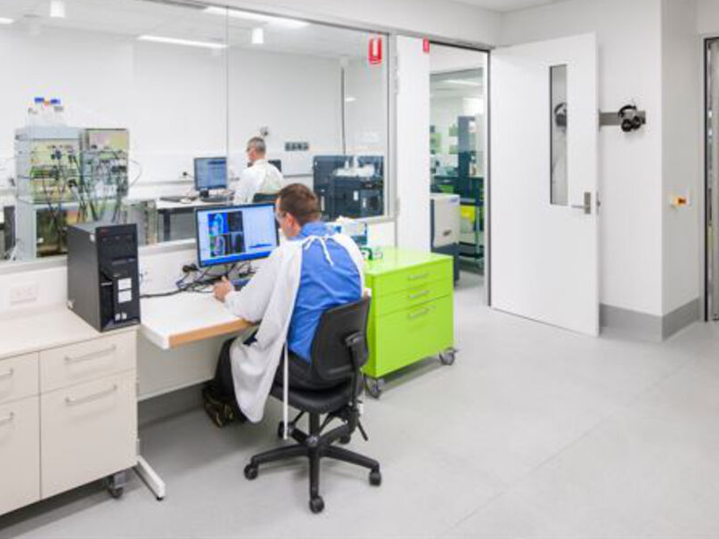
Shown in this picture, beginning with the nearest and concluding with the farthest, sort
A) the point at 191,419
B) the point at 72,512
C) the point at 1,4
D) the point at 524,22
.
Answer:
the point at 72,512
the point at 191,419
the point at 1,4
the point at 524,22

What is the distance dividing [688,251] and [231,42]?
3.82m

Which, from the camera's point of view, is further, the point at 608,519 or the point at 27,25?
the point at 27,25

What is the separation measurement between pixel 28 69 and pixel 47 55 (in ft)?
0.64

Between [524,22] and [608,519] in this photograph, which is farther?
[524,22]

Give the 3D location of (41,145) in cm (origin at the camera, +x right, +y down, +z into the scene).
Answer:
(-154, -61, 301)

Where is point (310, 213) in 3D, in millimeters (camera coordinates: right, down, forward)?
(-209, -236, 2749)

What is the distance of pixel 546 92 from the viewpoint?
500 cm

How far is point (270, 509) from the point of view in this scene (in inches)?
99.8

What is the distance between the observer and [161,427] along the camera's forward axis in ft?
10.5

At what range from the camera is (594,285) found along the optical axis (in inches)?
191

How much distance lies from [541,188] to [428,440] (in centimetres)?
264

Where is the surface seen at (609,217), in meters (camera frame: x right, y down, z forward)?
(1.77, -0.37, 4.99)

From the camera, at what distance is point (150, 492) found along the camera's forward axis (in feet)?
8.52

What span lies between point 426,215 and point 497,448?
2.06m

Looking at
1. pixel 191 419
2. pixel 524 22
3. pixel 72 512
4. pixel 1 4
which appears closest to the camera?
pixel 72 512

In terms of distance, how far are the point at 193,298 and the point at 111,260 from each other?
649 millimetres

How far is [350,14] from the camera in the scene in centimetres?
406

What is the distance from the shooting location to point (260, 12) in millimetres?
3587

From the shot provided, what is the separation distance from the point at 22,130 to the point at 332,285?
186 centimetres

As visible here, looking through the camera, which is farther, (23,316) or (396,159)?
(396,159)

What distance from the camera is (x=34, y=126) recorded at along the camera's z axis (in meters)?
3.06

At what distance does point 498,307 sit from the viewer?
5591 millimetres
